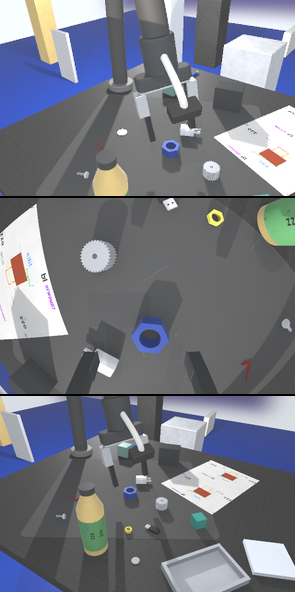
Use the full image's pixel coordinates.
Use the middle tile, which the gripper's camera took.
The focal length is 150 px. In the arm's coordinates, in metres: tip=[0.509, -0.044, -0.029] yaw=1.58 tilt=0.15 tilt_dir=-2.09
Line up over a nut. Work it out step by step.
Nut: pixel (148, 342)
Where the gripper would land: (147, 332)
Offset right in the picture ≈ 0.002 m
Offset up in the picture ≈ -0.010 m
Picture right, in the arm's axes = (cos(yaw), sin(yaw)) = (cos(1.58), sin(1.58)) = (-0.009, 1.000)
Picture up, in the arm's axes = (-sin(yaw), cos(yaw)) = (-1.000, -0.009)
Move = offset right × picture right + offset up × picture up = 0.002 × (-0.009, 1.000) + (-0.010) × (-1.000, -0.009) = (0.010, 0.002) m
New position = tip + move = (0.509, -0.044) + (0.010, 0.002) = (0.519, -0.042) m
Distance to move = √(0.010² + 0.002²) = 0.010 m
Lined up before moving (within 0.02 m)? 0.010 < 0.02, so yes
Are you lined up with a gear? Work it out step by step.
Gear: pixel (101, 256)
Where the gripper would land: (147, 332)
Offset right in the picture ≈ -0.045 m
Offset up in the picture ≈ 0.094 m
Picture right, in the arm's axes = (cos(yaw), sin(yaw)) = (cos(1.58), sin(1.58)) = (-0.009, 1.000)
Picture up, in the arm's axes = (-sin(yaw), cos(yaw)) = (-1.000, -0.009)
Move = offset right × picture right + offset up × picture up = -0.045 × (-0.009, 1.000) + 0.094 × (-1.000, -0.009) = (-0.094, -0.046) m
New position = tip + move = (0.509, -0.044) + (-0.094, -0.046) = (0.415, -0.090) m
Distance to move = √((-0.094)² + (-0.046)²) = 0.105 m
Lined up (within 0.02 m)? 0.105 ≥ 0.02, so no
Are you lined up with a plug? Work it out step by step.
Plug: pixel (105, 362)
Where the gripper would land: (147, 332)
Offset right in the picture ≈ -0.054 m
Offset up in the picture ≈ -0.041 m
Picture right, in the arm's axes = (cos(yaw), sin(yaw)) = (cos(1.58), sin(1.58)) = (-0.009, 1.000)
Picture up, in the arm's axes = (-sin(yaw), cos(yaw)) = (-1.000, -0.009)
Move = offset right × picture right + offset up × picture up = -0.054 × (-0.009, 1.000) + (-0.041) × (-1.000, -0.009) = (0.041, -0.054) m
New position = tip + move = (0.509, -0.044) + (0.041, -0.054) = (0.550, -0.098) m
Distance to move = √(0.041² + (-0.054)²) = 0.068 m
Lined up (within 0.02 m)? 0.068 ≥ 0.02, so no
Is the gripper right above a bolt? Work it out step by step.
Bolt: pixel (286, 324)
Where the gripper would land: (147, 332)
Offset right in the picture ≈ 0.205 m
Offset up in the picture ≈ 0.020 m
Picture right, in the arm's axes = (cos(yaw), sin(yaw)) = (cos(1.58), sin(1.58)) = (-0.009, 1.000)
Picture up, in the arm's axes = (-sin(yaw), cos(yaw)) = (-1.000, -0.009)
Move = offset right × picture right + offset up × picture up = 0.205 × (-0.009, 1.000) + 0.020 × (-1.000, -0.009) = (-0.022, 0.205) m
New position = tip + move = (0.509, -0.044) + (-0.022, 0.205) = (0.487, 0.161) m
Distance to move = √((-0.022)² + 0.205²) = 0.206 m
Lined up (within 0.02 m)? 0.206 ≥ 0.02, so no
